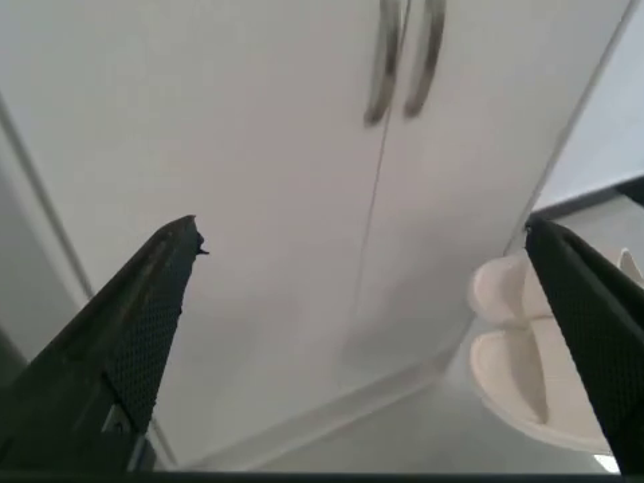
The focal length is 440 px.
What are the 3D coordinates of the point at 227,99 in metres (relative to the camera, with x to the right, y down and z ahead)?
(-0.072, -0.107, 0.335)

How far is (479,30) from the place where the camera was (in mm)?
412

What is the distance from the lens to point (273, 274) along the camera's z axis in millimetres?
475

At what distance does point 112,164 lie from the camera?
1.056ft

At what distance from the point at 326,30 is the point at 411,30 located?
8.4cm

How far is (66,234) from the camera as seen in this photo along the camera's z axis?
33.9 centimetres

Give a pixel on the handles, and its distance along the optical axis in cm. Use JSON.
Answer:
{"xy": [392, 62], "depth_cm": 38.7}

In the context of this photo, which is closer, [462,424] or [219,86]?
[219,86]

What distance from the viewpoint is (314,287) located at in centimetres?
52.8

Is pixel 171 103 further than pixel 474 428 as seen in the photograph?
No

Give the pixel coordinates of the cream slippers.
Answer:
(519, 362)

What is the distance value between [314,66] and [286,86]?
2.8 centimetres

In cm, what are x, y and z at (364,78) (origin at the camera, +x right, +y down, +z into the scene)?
(3.7, -14.2, 38.3)

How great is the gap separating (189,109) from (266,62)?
0.067 m

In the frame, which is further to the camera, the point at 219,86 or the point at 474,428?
the point at 474,428

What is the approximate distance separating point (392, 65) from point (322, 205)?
147 mm

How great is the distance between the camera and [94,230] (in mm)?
345

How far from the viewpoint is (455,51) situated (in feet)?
1.358

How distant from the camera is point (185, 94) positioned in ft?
1.042
